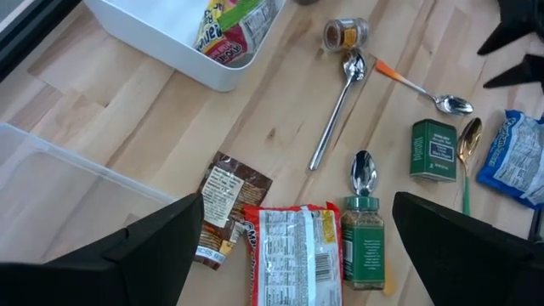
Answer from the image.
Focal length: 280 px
Which edge of the green-capped spice jar, left or right as the camera sees it, should a person grab to hold it at the end farthest from the gripper?
Right.

I want to add a text label beside the green-capped spice jar on its side facing the gripper. Should it go to the right or left of the green-capped spice jar?
Left.

